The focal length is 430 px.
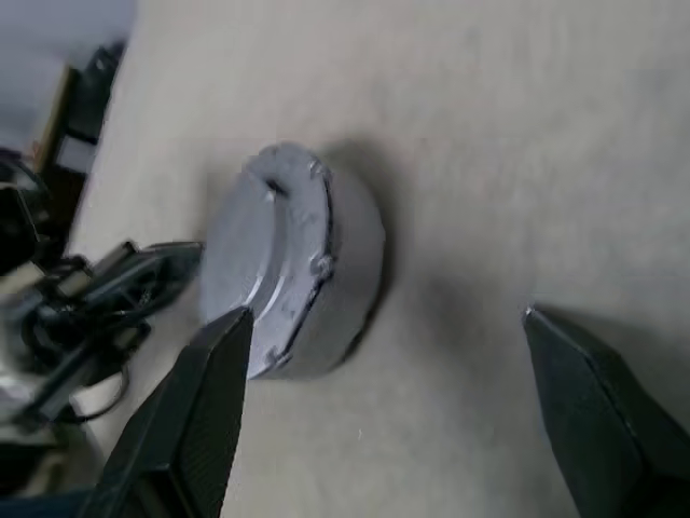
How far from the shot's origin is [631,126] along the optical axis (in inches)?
3.97

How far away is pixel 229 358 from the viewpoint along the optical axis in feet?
0.275

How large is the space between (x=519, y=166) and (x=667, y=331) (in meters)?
0.054

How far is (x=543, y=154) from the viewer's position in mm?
114

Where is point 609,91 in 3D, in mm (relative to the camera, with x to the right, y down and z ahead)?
(68, -42, 105)

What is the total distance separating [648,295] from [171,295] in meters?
0.208

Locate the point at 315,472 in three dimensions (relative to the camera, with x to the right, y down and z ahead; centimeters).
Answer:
(-0.9, 7.6, 15.0)

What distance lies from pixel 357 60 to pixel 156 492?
0.572 ft

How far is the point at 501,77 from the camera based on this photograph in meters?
0.127

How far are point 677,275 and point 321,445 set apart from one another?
4.65 inches

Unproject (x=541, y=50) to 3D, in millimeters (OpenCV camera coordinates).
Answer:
(58, -60, 120)

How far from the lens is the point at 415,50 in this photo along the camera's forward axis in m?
0.158

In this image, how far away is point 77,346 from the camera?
21.4 cm

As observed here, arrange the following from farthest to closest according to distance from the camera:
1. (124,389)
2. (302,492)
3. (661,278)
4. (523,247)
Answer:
(124,389) → (302,492) → (523,247) → (661,278)

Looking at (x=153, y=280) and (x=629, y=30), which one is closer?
(x=629, y=30)

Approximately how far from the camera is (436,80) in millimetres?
147

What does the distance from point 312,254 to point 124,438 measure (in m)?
0.072

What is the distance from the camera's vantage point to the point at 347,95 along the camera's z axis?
0.598ft

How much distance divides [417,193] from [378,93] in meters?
0.052

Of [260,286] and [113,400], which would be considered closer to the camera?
[260,286]

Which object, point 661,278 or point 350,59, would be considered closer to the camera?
point 661,278

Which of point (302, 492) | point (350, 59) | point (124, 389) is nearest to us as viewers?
point (302, 492)

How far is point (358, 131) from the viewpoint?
0.172 meters
